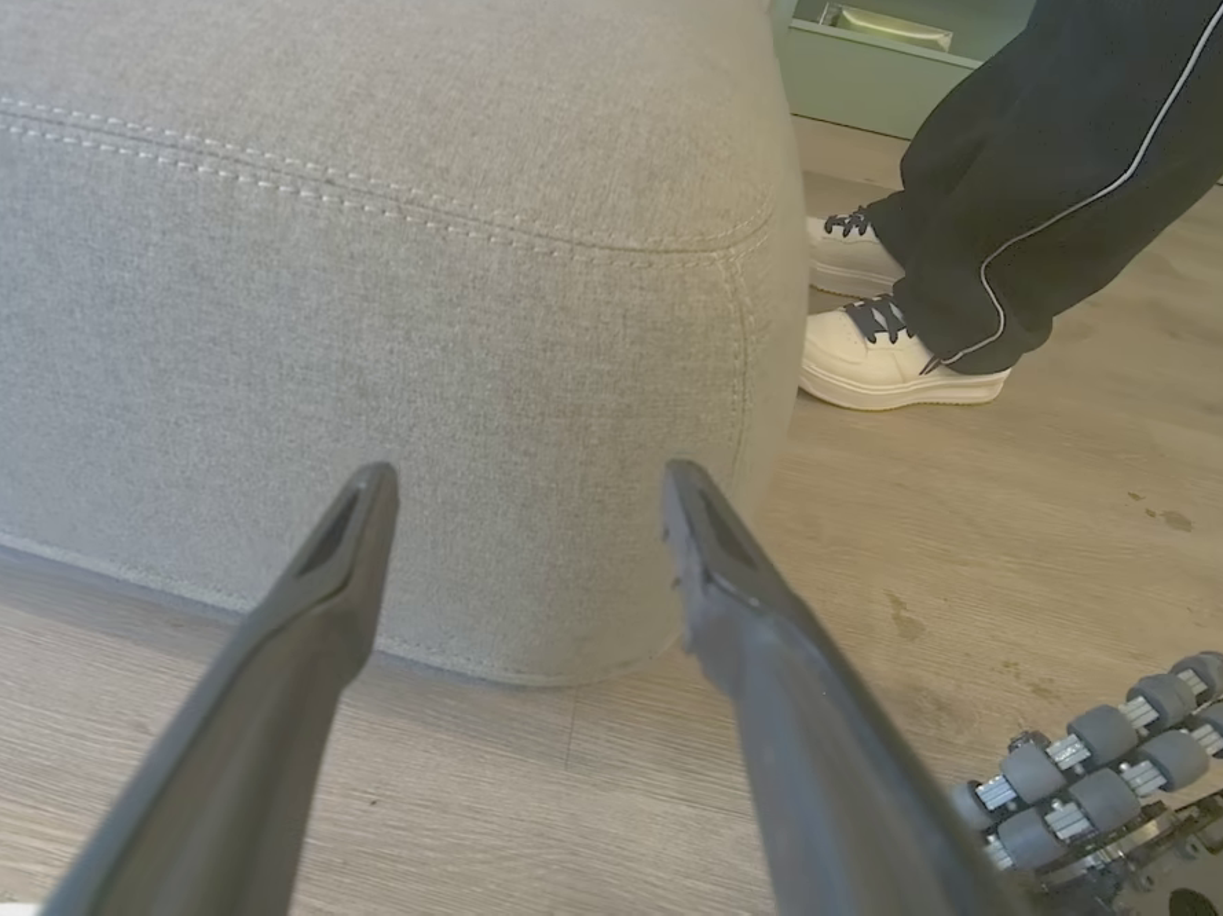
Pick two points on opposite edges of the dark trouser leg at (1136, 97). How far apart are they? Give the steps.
Real size ≈ 19.7 cm
Endpoints: (1045, 8), (1219, 178)
Size in the image = sqrt((1219 - 1045)^2 + (178 - 8)^2) = 243 px
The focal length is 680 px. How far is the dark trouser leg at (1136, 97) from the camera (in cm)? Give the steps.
Depth = focal length * real size / size in the image = 680 * 19.7 / 243 = 55.1 cm
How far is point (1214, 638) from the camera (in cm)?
55.9
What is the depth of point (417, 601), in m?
0.288
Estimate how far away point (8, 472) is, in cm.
28.7
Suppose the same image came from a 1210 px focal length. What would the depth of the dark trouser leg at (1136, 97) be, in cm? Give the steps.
Depth = focal length * real size / size in the image = 1210 * 19.7 / 243 = 98.1 cm
